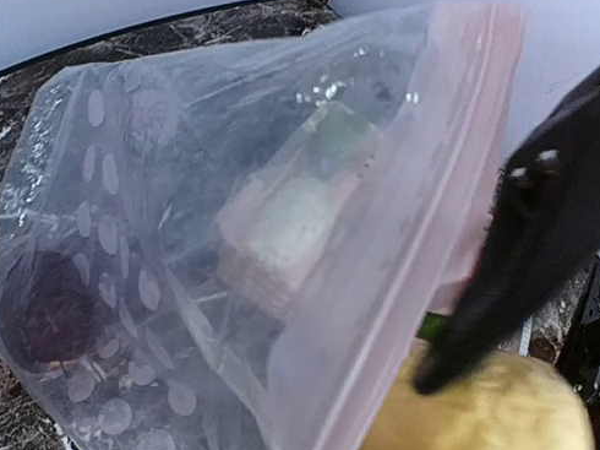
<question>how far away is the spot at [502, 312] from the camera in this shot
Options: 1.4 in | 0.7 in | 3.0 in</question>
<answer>3.0 in</answer>
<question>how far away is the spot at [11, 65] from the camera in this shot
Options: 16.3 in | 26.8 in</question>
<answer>16.3 in</answer>
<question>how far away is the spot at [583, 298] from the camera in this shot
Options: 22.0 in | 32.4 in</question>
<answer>22.0 in</answer>
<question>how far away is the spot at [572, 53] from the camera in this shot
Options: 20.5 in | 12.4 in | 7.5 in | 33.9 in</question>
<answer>20.5 in</answer>
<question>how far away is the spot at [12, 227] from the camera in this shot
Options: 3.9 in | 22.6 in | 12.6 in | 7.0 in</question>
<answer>12.6 in</answer>
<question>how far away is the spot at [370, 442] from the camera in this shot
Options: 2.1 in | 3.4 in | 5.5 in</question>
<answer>3.4 in</answer>
